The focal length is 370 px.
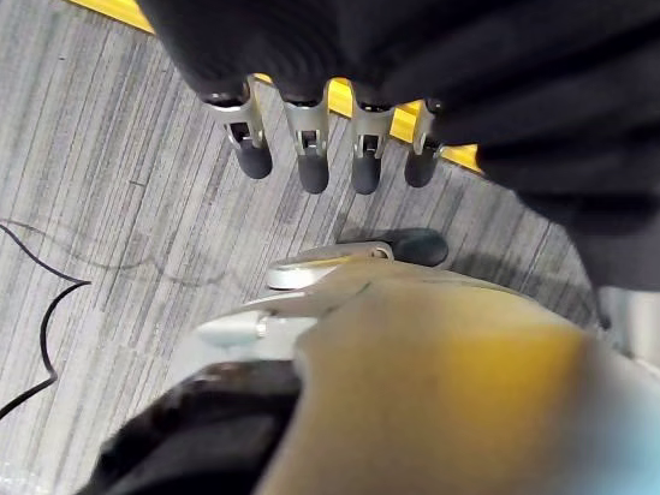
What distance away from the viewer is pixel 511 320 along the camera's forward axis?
96 mm

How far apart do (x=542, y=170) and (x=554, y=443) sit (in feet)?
0.159

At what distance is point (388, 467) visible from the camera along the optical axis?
0.060m

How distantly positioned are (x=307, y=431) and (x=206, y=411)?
0.81 inches

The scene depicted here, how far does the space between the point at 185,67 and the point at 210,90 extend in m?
0.016

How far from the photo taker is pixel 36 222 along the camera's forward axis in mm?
602

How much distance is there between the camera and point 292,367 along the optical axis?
8.4 centimetres

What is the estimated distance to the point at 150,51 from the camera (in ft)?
1.896

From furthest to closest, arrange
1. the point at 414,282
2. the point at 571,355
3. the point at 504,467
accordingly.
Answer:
1. the point at 414,282
2. the point at 571,355
3. the point at 504,467

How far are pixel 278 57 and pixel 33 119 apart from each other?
0.693 m

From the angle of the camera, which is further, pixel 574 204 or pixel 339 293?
pixel 339 293

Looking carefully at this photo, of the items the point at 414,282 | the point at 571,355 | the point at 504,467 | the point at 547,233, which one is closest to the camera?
the point at 504,467

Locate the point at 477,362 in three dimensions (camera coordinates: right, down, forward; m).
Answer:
(0.033, 0.026, 0.081)

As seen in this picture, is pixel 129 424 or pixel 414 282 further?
pixel 414 282

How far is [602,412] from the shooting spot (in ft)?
0.233

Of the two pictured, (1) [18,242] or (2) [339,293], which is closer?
(2) [339,293]

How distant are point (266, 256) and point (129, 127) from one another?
0.912 ft

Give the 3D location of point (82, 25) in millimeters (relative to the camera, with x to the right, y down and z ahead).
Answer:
(-361, -323, 584)

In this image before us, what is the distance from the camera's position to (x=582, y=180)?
0.057m

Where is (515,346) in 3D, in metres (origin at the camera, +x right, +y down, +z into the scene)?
(0.044, 0.024, 0.087)

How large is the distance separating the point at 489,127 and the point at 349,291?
0.102 metres

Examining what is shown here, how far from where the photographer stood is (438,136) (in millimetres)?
75

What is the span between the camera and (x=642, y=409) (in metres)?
0.072
